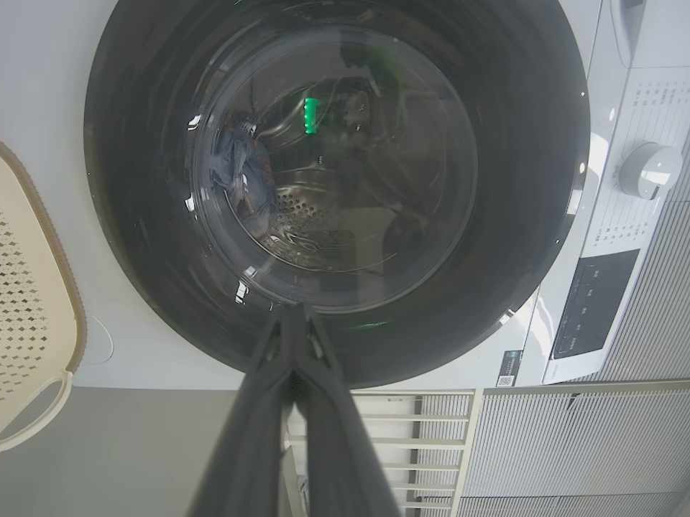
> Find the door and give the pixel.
x=145, y=216
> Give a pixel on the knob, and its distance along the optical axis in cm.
x=648, y=168, 38.0 centimetres
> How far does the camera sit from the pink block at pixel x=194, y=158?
There isn't a pink block in this view.
